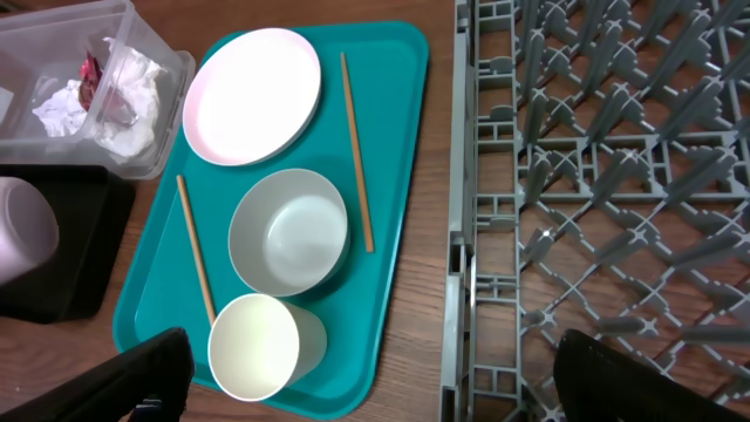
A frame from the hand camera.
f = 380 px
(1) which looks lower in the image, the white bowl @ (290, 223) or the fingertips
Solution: the fingertips
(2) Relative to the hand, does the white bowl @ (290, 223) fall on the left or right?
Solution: left
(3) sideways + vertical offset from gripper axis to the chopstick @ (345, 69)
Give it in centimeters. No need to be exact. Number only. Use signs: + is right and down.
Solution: (-3, -4)
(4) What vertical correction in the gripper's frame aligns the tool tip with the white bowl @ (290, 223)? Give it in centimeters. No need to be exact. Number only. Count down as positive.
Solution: 11
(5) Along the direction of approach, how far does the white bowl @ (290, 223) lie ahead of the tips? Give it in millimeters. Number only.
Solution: 283
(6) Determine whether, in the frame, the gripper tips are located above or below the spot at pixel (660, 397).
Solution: above
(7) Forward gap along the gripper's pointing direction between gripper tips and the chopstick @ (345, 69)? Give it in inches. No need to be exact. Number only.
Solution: 16
